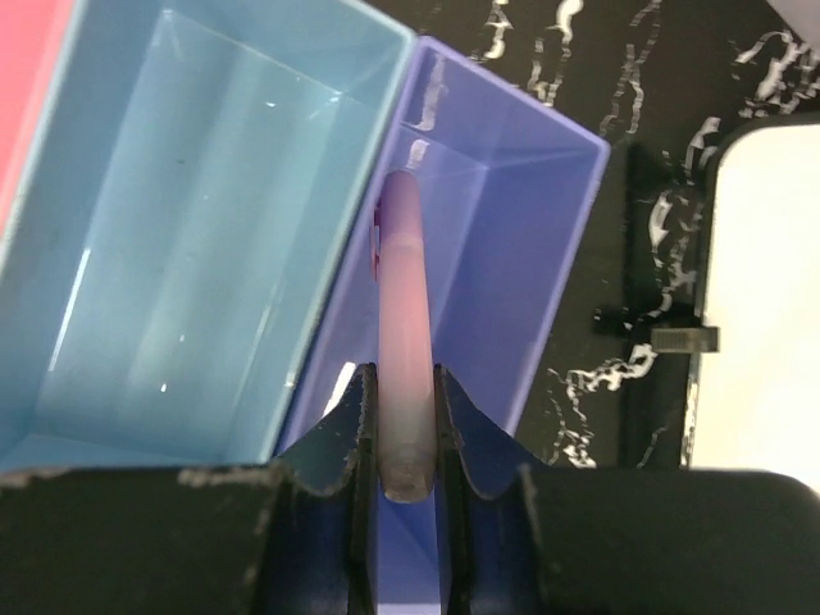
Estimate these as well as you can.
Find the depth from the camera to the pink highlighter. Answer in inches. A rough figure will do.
Approximately 4 inches.

